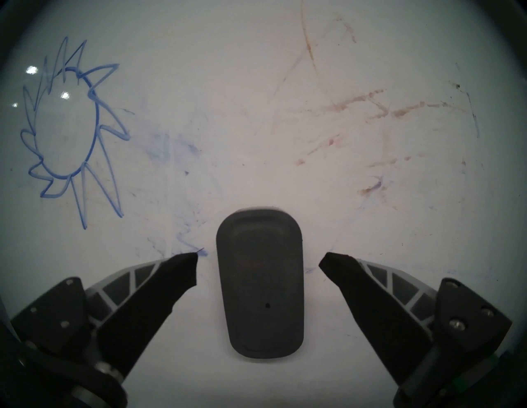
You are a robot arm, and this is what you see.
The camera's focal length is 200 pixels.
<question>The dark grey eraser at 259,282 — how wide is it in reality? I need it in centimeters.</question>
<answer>roughly 5.9 cm</answer>
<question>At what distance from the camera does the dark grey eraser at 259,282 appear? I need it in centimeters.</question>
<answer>roughly 13.7 cm</answer>
